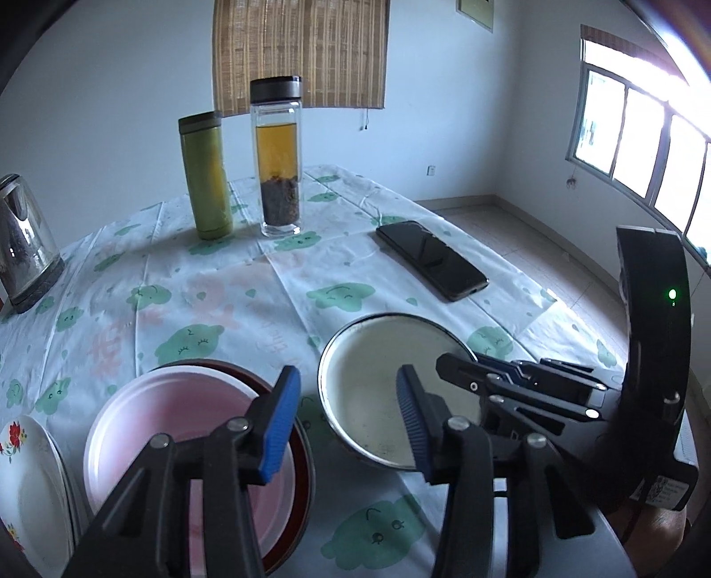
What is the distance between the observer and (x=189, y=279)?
28.7 centimetres

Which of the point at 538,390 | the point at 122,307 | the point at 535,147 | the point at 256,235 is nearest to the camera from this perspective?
the point at 538,390

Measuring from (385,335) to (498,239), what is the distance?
2.41 m

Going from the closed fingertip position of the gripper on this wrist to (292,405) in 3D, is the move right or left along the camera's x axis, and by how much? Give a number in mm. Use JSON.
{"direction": "left", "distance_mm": 23}

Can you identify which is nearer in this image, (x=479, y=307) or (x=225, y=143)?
(x=479, y=307)

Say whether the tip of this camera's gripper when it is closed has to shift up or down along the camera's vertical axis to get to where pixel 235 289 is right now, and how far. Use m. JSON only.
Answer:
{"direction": "up", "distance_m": 0.051}

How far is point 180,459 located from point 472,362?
0.526 feet

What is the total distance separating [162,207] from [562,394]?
695 mm

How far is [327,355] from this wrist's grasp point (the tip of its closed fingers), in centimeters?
4.0

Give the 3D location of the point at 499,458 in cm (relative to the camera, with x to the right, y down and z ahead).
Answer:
(4.5, 4.6, 6.2)

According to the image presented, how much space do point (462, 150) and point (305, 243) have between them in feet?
8.48

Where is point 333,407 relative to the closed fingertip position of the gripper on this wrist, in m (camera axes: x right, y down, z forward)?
(-0.009, 0.032, 0.036)

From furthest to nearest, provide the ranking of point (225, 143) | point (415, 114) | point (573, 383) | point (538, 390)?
1. point (415, 114)
2. point (225, 143)
3. point (538, 390)
4. point (573, 383)

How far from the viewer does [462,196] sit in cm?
255.7

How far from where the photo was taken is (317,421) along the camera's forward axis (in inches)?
7.08

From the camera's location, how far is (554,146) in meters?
1.84

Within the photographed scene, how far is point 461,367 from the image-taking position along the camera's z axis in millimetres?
158

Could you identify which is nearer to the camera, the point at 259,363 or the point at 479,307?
the point at 259,363

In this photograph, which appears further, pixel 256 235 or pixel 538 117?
pixel 538 117

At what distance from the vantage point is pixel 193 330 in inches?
9.06

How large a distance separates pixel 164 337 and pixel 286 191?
234 millimetres

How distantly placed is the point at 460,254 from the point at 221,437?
1.142ft

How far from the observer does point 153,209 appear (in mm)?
465

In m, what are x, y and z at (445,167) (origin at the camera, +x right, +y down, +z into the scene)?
(0.932, -1.293, 2.223)

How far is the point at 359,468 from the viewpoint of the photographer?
0.510 feet

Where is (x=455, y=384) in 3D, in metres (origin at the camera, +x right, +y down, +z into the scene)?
(0.069, 0.051, 0.158)

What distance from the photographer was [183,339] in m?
0.22
